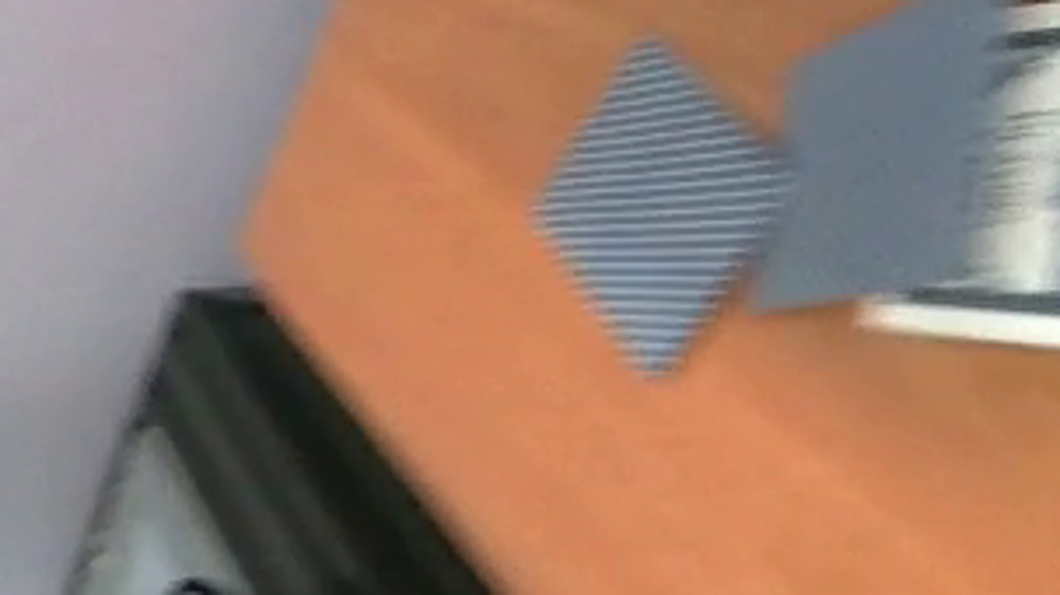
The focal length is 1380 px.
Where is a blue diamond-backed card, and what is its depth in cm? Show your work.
Location: (662, 201)
Opposite edges: (588, 296), (725, 106)
Apparent size = √((725 - 588)² + (296 - 106)²) = 234 px
Real size ≈ 6.2 cm
Depth = focal length · real size / apparent size = 1380 · 6.2 / 234 = 36.6 cm
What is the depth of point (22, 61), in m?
0.558
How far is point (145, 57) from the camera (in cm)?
57.5
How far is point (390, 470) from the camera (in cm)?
47.3
